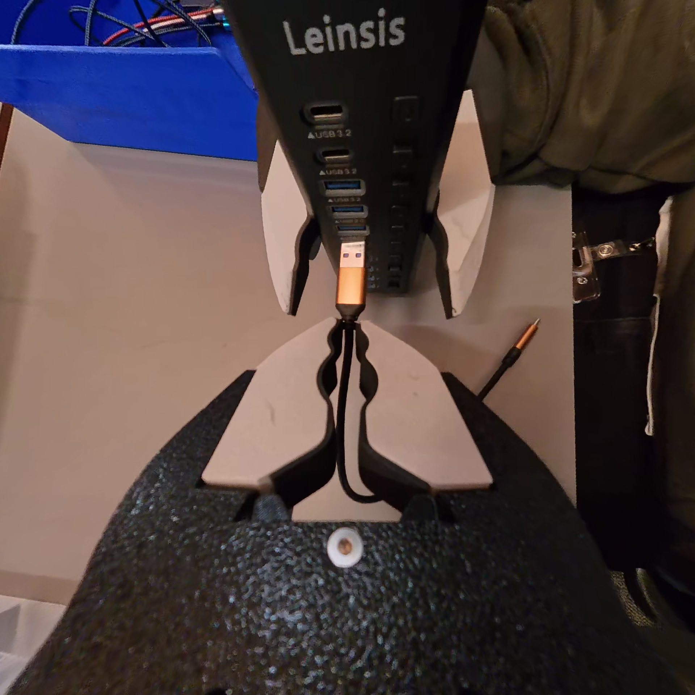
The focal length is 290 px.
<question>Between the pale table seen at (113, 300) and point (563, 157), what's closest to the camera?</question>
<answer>point (563, 157)</answer>
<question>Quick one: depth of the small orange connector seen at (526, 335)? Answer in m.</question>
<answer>~0.203 m</answer>
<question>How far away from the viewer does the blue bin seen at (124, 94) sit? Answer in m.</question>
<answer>~0.217 m</answer>
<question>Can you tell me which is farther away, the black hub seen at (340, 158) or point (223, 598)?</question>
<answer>the black hub seen at (340, 158)</answer>
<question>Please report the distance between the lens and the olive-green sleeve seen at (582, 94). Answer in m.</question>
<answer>~0.165 m</answer>
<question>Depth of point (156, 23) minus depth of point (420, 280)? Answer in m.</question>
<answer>~0.065 m</answer>
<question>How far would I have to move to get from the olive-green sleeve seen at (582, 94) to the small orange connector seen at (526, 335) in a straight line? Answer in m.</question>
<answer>~0.140 m</answer>
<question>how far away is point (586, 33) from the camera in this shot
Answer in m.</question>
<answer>~0.152 m</answer>
